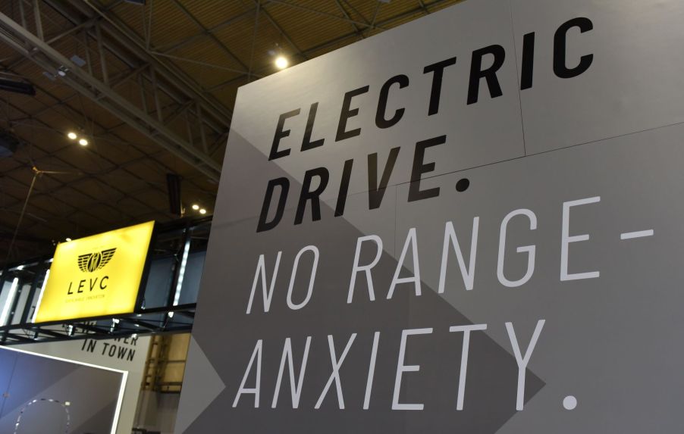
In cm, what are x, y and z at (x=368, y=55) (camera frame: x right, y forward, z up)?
(13, 256, 78)

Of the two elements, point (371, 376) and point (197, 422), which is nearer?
point (371, 376)

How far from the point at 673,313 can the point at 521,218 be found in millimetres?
528

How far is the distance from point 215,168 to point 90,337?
147 inches

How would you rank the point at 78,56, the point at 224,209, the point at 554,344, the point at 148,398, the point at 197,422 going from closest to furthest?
the point at 554,344 < the point at 197,422 < the point at 224,209 < the point at 78,56 < the point at 148,398

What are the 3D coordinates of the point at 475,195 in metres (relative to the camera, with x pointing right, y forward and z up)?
(0.49, 1.93, 0.08)

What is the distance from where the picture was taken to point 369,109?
2426mm

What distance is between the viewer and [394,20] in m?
7.85

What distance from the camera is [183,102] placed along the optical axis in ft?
32.7

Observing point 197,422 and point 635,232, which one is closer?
point 635,232

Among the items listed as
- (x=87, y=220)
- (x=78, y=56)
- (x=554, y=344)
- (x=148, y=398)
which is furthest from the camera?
(x=148, y=398)

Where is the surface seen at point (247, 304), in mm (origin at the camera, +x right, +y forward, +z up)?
(-422, 2371, -393)

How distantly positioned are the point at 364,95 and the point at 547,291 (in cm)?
127

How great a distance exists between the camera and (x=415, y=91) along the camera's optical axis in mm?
2309

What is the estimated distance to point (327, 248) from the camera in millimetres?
2242

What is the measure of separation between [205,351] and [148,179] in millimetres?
11206

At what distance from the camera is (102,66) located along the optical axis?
27.2ft

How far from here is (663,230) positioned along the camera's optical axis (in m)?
1.53

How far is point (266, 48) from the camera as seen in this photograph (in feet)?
28.2

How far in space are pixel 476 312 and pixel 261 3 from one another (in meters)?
7.14

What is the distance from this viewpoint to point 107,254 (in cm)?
745

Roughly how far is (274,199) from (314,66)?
759mm
